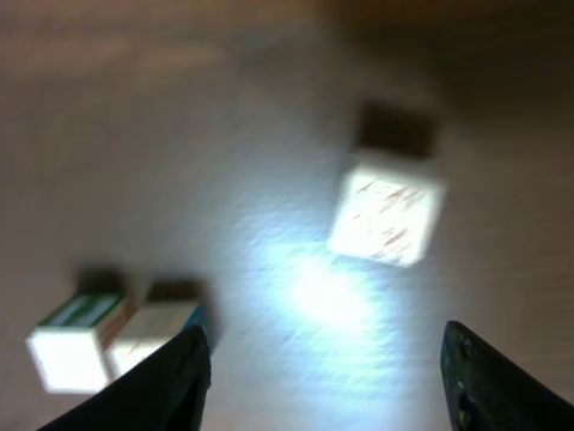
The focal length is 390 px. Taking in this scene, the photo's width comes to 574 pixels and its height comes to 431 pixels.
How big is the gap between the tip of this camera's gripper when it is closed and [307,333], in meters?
0.094

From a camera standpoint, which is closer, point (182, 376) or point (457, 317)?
point (182, 376)

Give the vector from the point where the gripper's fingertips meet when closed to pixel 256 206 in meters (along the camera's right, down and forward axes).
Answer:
(-0.020, -0.038, 0.073)

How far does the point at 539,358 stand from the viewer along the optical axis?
0.550ft

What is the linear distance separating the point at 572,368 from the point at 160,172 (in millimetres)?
204

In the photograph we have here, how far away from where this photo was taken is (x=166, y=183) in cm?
17.2

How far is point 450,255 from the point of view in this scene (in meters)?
0.159

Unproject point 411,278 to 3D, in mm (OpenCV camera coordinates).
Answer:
(55, 27, 166)

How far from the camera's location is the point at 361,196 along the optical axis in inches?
4.96

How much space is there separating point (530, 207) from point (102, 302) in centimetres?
19.5

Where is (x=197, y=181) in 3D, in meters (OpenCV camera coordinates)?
(-0.037, -0.014, 0.169)

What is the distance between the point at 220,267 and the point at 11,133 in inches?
4.23

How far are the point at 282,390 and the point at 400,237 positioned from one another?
0.118 metres

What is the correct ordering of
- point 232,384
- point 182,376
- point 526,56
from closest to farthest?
point 182,376 → point 526,56 → point 232,384

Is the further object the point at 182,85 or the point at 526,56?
the point at 182,85

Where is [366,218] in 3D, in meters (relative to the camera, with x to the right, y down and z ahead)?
(0.027, 0.001, 0.128)

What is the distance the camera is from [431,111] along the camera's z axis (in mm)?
141

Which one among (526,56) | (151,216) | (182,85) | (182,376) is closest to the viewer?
(182,376)

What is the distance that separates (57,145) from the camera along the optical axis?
0.575ft

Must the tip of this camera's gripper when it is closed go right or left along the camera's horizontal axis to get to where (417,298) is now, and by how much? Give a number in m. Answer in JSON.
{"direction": "right", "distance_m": 0.051}

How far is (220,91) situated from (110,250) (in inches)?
3.69

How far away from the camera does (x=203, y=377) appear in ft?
0.316

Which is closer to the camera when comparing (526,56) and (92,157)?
(526,56)

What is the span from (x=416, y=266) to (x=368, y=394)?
0.076m

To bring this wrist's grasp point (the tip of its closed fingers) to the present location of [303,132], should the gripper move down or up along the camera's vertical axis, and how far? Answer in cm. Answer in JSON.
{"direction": "up", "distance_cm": 6.7}

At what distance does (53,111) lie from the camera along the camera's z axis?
0.170m

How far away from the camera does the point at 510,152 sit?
5.52 inches
